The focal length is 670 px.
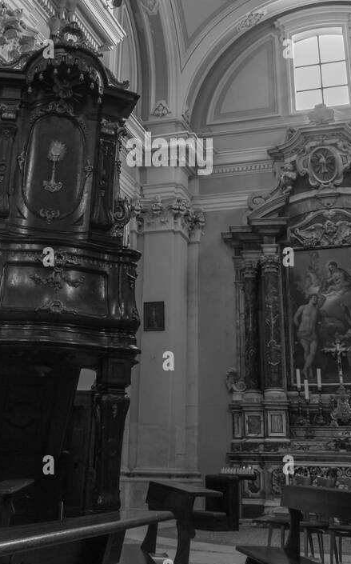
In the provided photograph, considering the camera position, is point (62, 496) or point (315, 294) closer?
point (62, 496)

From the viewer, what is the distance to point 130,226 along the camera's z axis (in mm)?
11748

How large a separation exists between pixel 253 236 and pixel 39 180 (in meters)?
7.58

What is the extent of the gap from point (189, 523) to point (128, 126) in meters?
9.31

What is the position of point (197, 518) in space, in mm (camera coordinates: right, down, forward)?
(240, 2522, 7671)

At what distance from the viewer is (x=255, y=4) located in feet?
42.0

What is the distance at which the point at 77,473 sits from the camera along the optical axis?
547cm

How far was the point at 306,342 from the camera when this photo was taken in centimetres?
1131

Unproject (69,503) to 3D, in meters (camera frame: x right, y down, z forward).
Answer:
(-0.80, 1.63, 5.28)

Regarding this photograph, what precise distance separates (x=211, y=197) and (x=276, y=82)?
8.78 feet

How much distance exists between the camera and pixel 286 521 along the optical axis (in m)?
5.78

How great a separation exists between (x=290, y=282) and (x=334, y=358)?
1459mm

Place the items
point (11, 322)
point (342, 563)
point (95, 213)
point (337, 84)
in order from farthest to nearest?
point (337, 84) > point (342, 563) > point (95, 213) > point (11, 322)

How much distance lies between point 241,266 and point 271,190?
1593 millimetres

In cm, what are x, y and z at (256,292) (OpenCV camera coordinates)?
(142, 16, 1190)

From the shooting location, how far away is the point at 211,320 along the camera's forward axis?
12114mm

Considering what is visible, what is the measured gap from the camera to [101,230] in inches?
188

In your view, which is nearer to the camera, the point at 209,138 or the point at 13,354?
the point at 13,354

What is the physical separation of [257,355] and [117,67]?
18.5 feet

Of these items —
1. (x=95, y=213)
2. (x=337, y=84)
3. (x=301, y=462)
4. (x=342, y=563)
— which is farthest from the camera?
(x=337, y=84)

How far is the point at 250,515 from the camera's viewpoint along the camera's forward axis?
9.77 metres

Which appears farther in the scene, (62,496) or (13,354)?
(62,496)

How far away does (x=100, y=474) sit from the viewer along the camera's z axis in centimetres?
413
